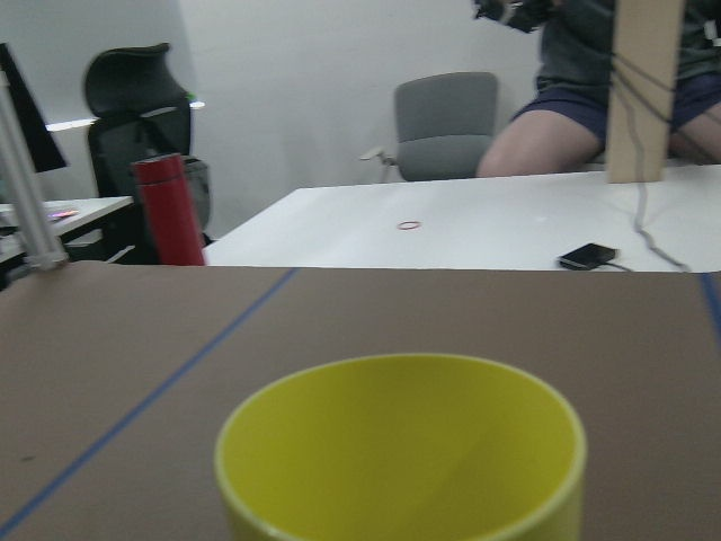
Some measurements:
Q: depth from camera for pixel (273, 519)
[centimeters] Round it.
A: around 13 cm
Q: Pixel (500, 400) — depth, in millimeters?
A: around 138 mm
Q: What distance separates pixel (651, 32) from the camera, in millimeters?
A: around 872 mm
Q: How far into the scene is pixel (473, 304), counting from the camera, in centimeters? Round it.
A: around 46 cm
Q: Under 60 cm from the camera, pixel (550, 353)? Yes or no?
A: yes
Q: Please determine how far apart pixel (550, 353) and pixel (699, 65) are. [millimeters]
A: around 1133 mm
